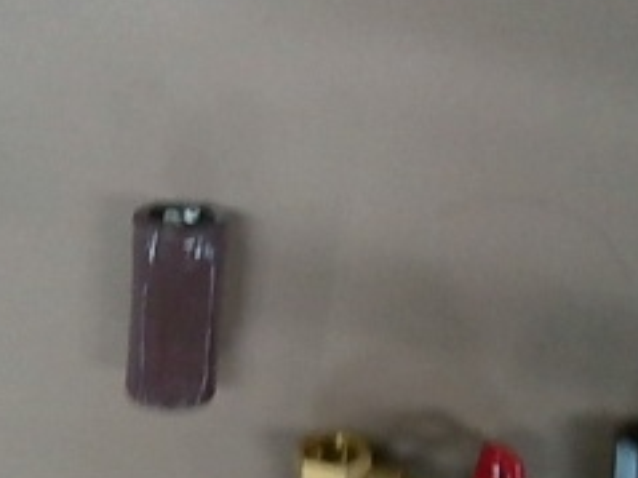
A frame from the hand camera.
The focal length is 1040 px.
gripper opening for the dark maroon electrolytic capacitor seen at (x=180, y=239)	2.6 cm
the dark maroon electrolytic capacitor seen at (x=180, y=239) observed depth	31.0 cm
